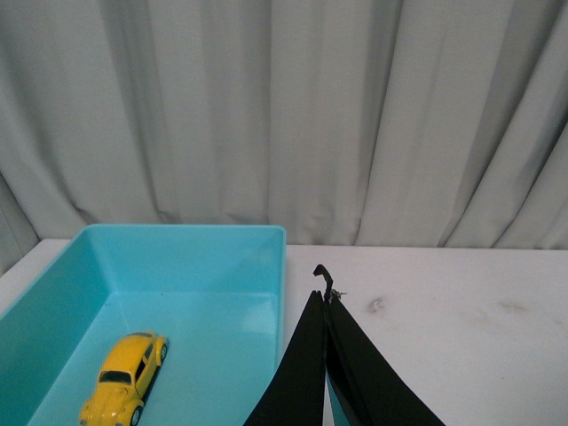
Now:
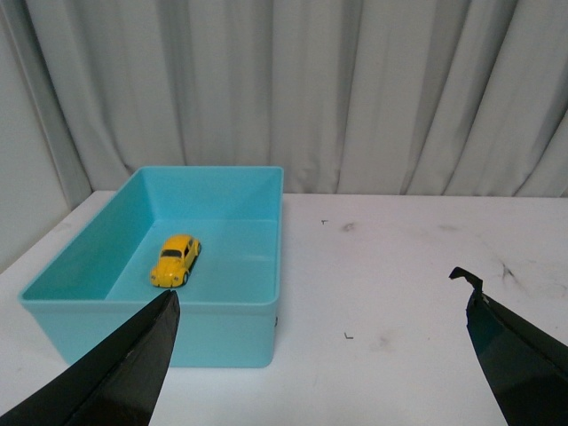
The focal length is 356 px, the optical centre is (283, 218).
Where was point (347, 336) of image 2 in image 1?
hidden
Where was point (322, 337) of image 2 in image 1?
hidden
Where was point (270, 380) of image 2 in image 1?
hidden
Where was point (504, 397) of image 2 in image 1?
on the gripper
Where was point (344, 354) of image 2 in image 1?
hidden
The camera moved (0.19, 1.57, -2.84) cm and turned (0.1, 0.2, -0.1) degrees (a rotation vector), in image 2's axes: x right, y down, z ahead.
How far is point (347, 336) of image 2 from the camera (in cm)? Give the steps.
In image 1: hidden, so can't triangulate
Depth by eye ≈ 41.1 cm
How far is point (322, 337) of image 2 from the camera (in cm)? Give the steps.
In image 1: hidden, so can't triangulate
Depth by eye ≈ 41.0 cm
